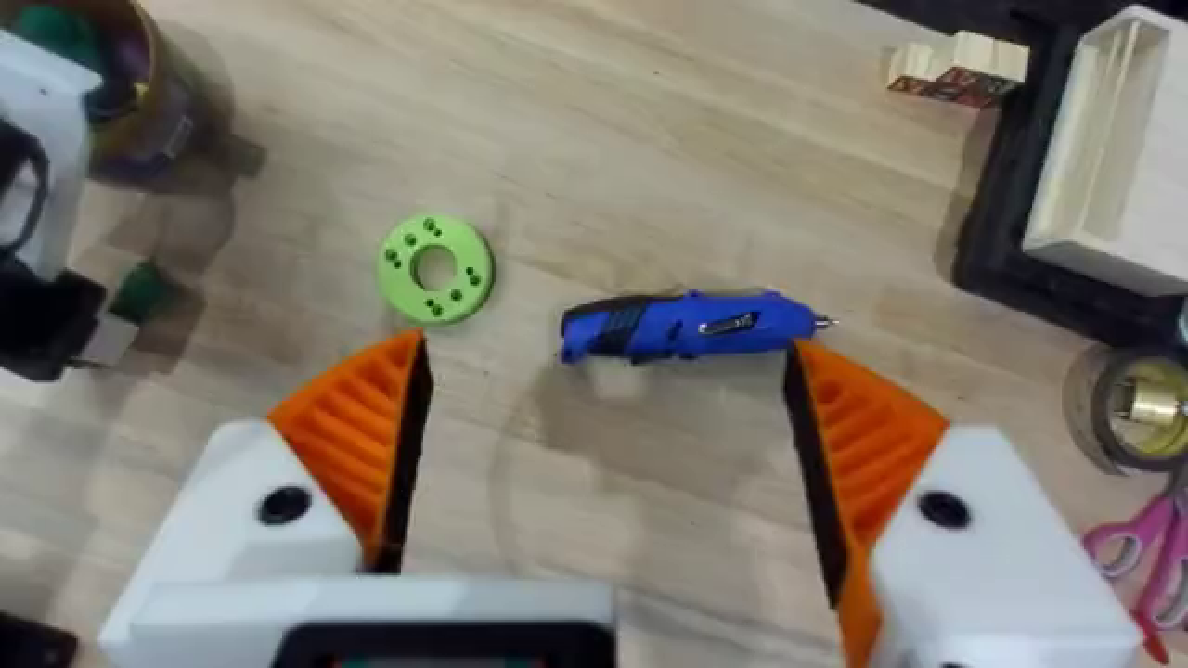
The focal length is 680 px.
Hey, how wide's the screwdriver? [centimeters] No need to be exact.
Just about 5 cm.
how long is the screwdriver actually, not in the image
[centimeters] No need to be exact.
I'd put the screwdriver at 20 cm.
